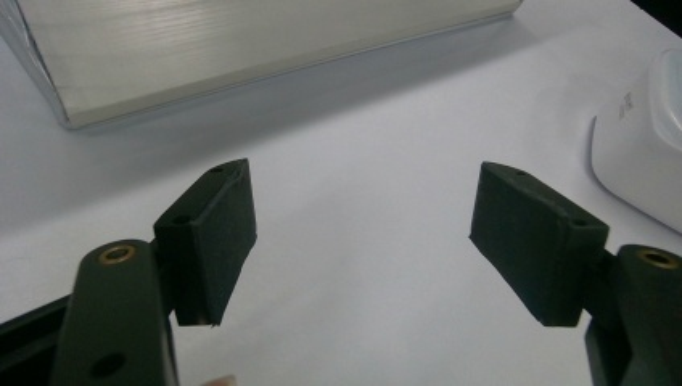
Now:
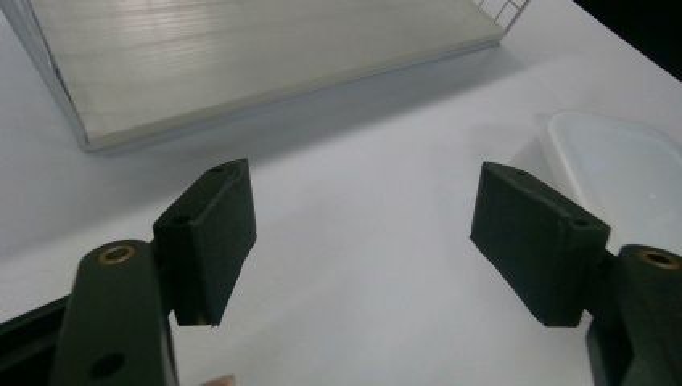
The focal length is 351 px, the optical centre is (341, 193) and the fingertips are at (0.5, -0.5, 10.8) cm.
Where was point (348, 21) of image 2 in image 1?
out of view
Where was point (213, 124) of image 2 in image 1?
[206, 100]
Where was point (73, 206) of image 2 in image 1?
[54, 188]
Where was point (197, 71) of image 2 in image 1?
[187, 42]
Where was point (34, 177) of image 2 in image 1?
[10, 157]
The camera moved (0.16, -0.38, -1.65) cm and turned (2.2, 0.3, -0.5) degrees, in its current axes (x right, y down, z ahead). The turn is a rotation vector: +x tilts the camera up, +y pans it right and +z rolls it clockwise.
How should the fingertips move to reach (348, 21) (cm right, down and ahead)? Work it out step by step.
Match in image 1: out of view, so can't triangulate
Estimated depth ~ 31.8 cm
Right of the camera = (x - centre x) * depth / focal length = (348 - 341) * 31.8 / 351 = 0.6 cm
Down from the camera = (y - centre y) * depth / focal length = (21 - 193) * 31.8 / 351 = -15.6 cm
From the fingertips = (right, down, depth) - fingertips = (0.6, -15.6, 31.8) - (0.5, -0.5, 10.8) = (0.1, -15.1, 21.0) cm
Between the fingers? no
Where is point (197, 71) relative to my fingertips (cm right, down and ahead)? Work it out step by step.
Match in image 1: (187, 42)
Lens distortion: small
Corrected for the turn = (187, 42) rotated by (-2.2, -0.3, 0.5) degrees = (188, 56)
Parallax in y = 56 - 71 = -15 px
Pixels from centre = 56 - 193 = -137 px
Depth = (focal length * move down - pixels from centre * move ahead) / parallax = (351 * (-0.38) - (-137) * (-1.65)) / (-15) = (-133.38 - 226.05) / (-15) = -359.43 / (-15) = 24.0 cm
Right of the camera = (x - centre x) * depth / focal length = (197 - 341) * 24.0 / 351 = -9.8 cm
Down from the camera = (y - centre y) * depth / focal length = (71 - 193) * 24.0 / 351 = -8.3 cm
From the fingertips = (right, down, depth) - fingertips = (-9.8, -8.3, 24.0) - (0.5, -0.5, 10.8) = (-10.3, -7.8, 13.2) cm
Between the fingers? no
